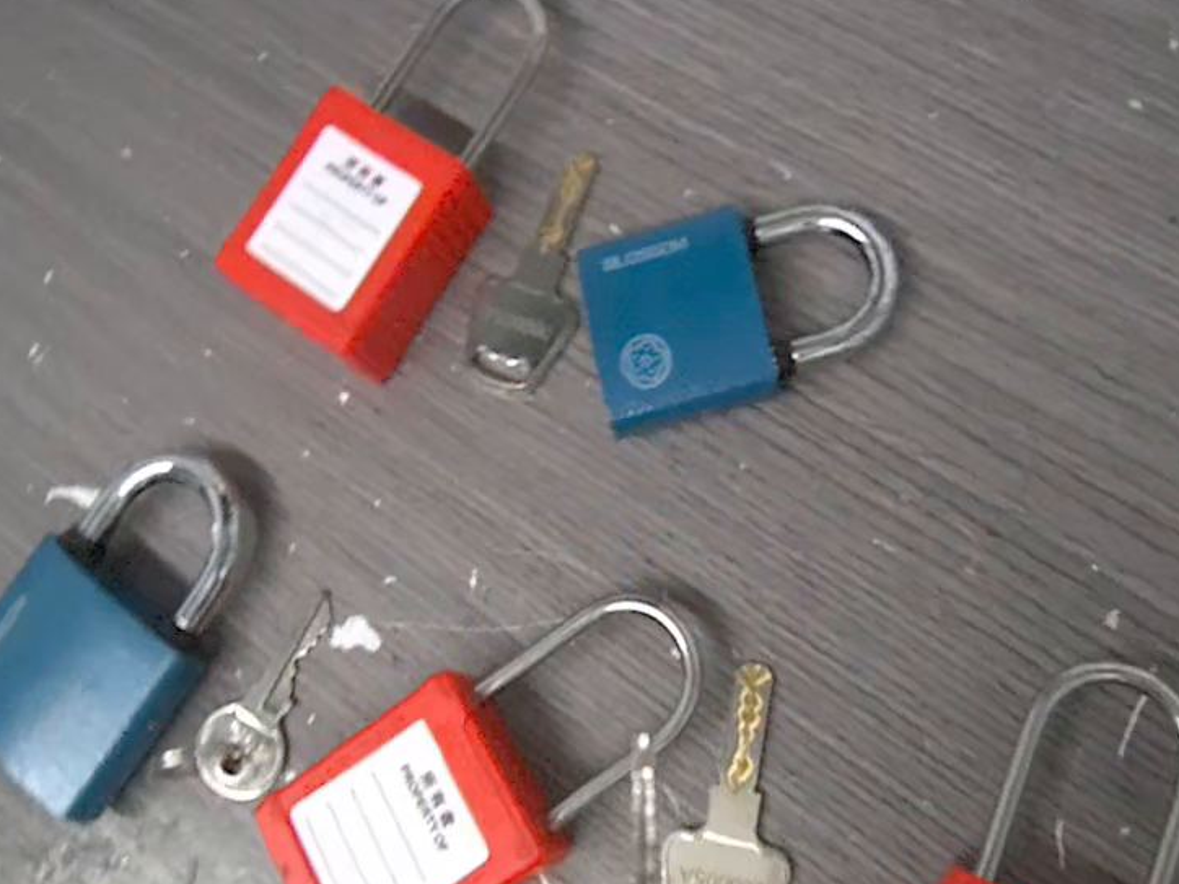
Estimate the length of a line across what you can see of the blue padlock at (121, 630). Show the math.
Real size ≈ 4.4 cm
Opposite edges: (28, 562), (196, 685)
Size in pixels = √((196 − 28)² + (685 − 562)²) = 208 px
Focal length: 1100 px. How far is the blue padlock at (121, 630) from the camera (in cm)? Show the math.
Depth = focal length × real size ÷ size in pixels = 1100 × 4.4 ÷ 208 = 23.3 cm
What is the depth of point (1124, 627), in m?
0.20
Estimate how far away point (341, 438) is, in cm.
24.1
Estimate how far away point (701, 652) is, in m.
0.21
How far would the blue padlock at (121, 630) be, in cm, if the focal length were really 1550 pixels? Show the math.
Depth = focal length × real size ÷ size in pixels = 1550 × 4.4 ÷ 208 = 32.8 cm
